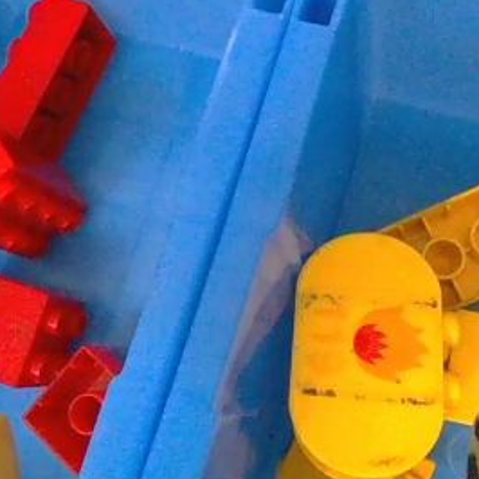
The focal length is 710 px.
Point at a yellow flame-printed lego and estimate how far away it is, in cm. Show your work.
Pixel: (368, 380)
Edge pixels: (367, 234), (367, 478)
Span in pixels = 478 - 234 = 244 px
Real span: about 6.1 cm
Distance from the camera = focal length * real span / span in pixels = 710 * 6.1 / 244 = 17.8 cm
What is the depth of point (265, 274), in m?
0.152
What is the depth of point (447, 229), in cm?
22.1
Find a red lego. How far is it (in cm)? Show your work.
Pixel: (63, 416)
Edge pixels: (50, 446), (91, 346)
Span in pixels = sqrt((91 - 50)^2 + (446 - 346)^2) = 108 px
Real span: about 3.4 cm
Distance from the camera = focal length * real span / span in pixels = 710 * 3.4 / 108 = 22.4 cm
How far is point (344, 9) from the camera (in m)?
0.155
